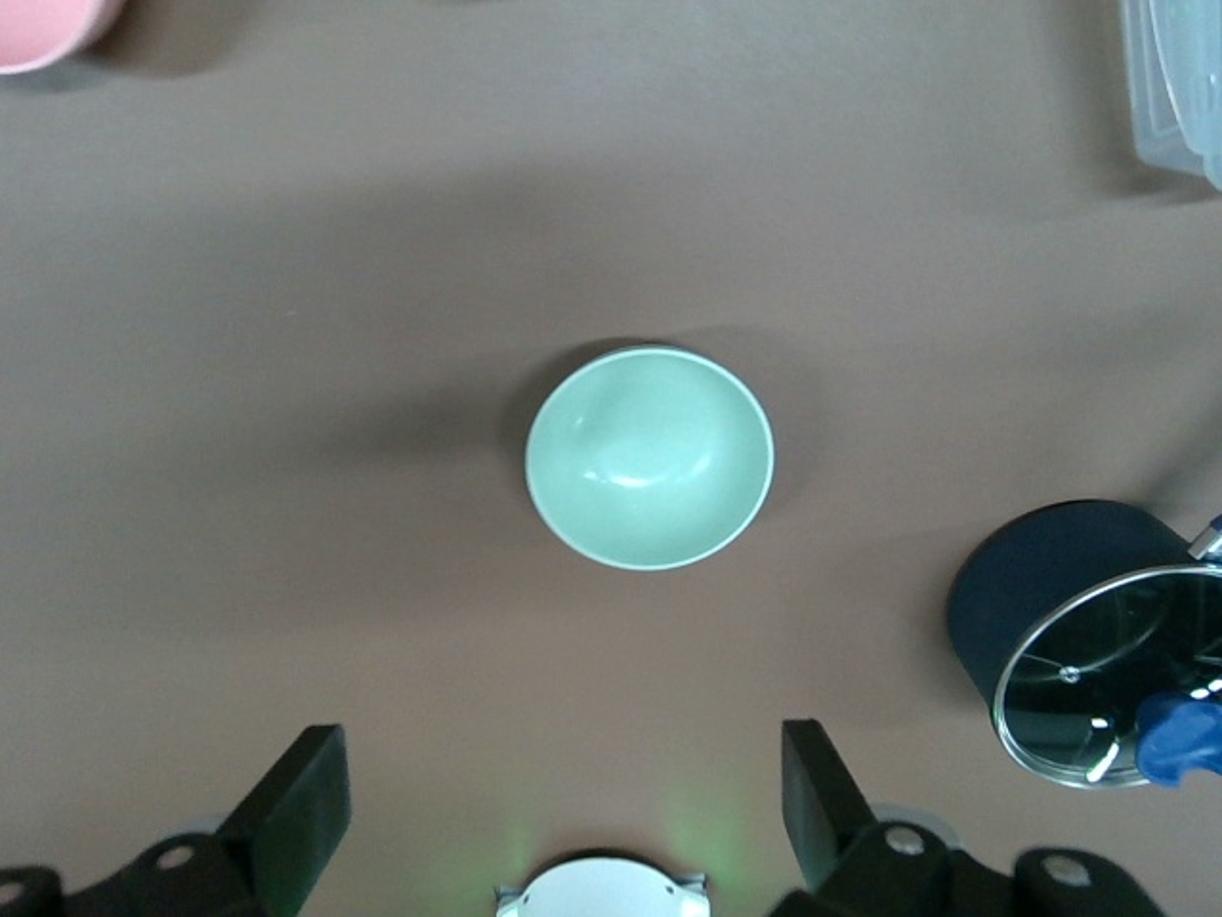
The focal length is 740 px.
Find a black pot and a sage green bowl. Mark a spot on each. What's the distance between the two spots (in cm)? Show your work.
Black pot: at (1089, 640), depth: about 46.6 cm
Sage green bowl: at (650, 461), depth: about 45.3 cm
Gap in the image plane: about 30.3 cm
Depth gap = 46.6 - 45.3 = 1.3 cm
Straight-line distance = sqrt(gap in the image plane^2 + depth gap^2) = sqrt(30.3^2 + 1.3^2) = 30.3 cm
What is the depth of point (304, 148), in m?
0.378
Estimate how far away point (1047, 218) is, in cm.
39.5
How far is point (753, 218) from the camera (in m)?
0.395
